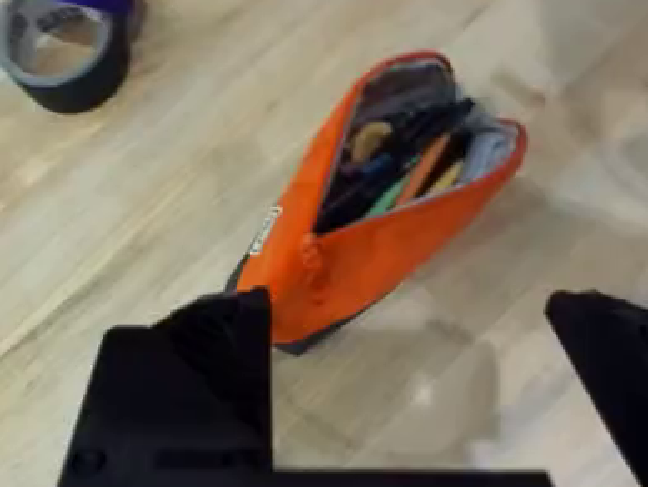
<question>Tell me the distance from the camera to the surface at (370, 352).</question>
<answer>0.442 m</answer>
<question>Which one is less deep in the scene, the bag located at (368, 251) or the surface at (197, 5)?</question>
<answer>the bag located at (368, 251)</answer>
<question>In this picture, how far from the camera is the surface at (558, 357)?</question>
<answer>0.444 m</answer>
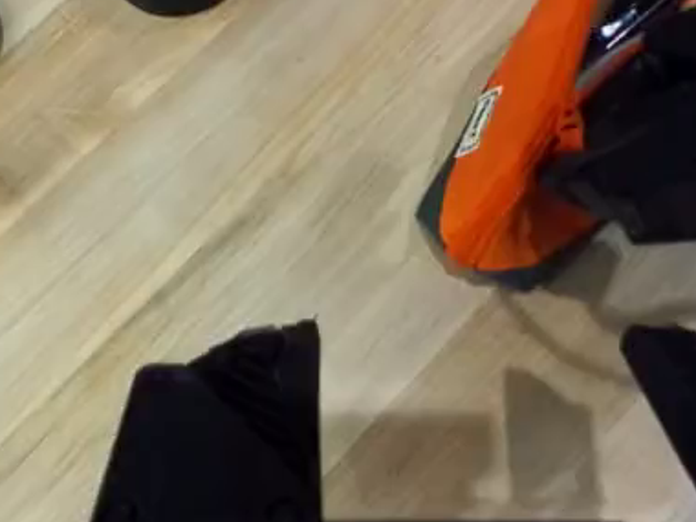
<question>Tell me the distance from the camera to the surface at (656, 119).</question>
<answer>0.238 m</answer>
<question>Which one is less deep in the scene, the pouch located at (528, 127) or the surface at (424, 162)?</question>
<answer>the pouch located at (528, 127)</answer>
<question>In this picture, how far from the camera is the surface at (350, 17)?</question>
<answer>0.414 m</answer>
